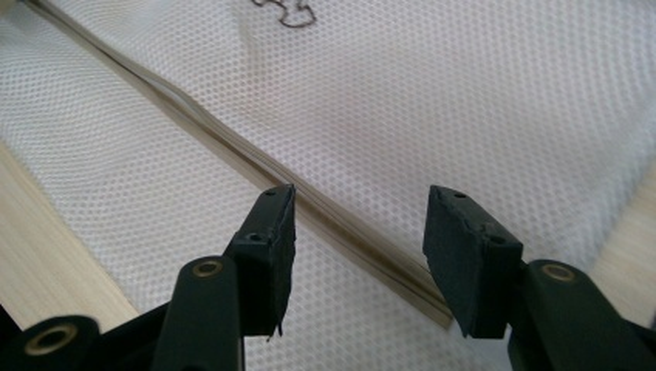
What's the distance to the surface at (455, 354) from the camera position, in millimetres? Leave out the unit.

130

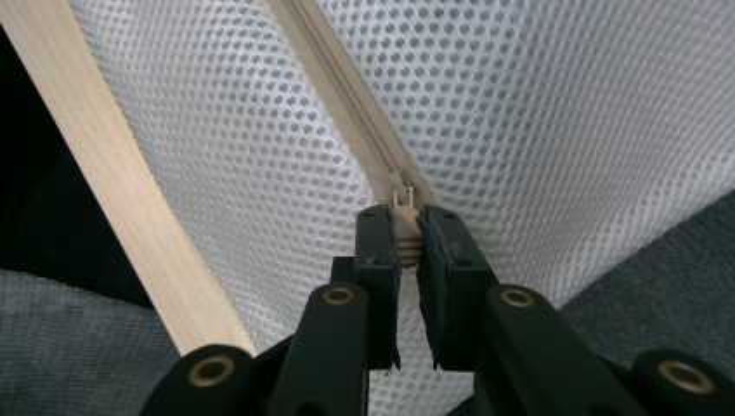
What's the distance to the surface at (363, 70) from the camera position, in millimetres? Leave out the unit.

115

